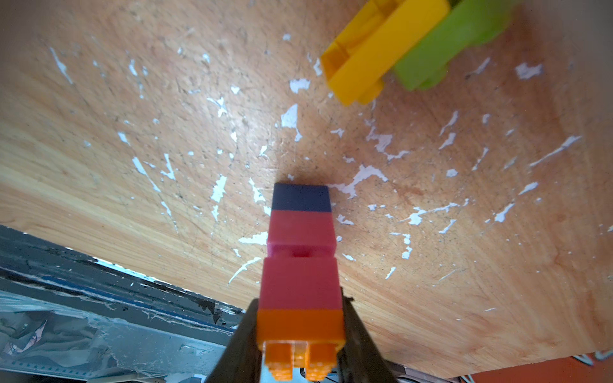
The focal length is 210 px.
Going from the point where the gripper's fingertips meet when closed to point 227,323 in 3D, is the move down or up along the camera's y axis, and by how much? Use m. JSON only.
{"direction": "down", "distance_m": 0.092}

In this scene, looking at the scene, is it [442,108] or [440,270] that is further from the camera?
[440,270]

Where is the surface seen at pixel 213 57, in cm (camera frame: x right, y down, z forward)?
(-3.1, -4.2, 7.5)

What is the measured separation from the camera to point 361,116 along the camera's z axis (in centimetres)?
8.9

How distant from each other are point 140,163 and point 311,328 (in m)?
0.102

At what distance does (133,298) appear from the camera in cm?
20.3

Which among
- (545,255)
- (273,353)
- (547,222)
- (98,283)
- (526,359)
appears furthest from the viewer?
(526,359)

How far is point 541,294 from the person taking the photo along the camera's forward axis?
0.199m

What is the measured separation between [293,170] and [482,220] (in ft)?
0.396

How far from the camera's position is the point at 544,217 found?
130mm

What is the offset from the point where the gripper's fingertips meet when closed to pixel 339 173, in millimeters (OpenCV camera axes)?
(19, -57, 12)

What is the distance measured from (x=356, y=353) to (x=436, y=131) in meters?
0.086

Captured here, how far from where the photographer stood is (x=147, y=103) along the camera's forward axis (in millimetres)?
85

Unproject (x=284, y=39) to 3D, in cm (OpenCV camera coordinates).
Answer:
(-0.5, -4.6, 7.2)

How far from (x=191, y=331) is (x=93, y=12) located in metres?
0.285

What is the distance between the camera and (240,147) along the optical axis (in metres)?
0.098

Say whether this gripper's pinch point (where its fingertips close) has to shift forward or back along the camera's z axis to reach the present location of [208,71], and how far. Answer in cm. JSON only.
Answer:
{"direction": "back", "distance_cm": 1.7}

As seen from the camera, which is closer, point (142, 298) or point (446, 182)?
point (446, 182)

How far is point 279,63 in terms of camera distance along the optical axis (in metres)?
0.076

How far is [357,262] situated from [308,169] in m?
0.092

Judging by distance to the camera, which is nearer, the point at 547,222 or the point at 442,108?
the point at 442,108

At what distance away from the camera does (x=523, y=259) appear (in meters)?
0.160

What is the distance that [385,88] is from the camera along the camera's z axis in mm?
82

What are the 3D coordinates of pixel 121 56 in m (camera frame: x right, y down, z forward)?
(-0.062, -0.042, 0.075)

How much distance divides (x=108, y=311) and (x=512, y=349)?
53.6 centimetres

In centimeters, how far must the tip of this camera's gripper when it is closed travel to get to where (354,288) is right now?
10.9

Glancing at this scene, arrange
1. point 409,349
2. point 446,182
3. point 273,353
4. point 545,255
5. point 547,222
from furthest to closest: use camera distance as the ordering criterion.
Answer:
point 409,349 → point 545,255 → point 547,222 → point 446,182 → point 273,353
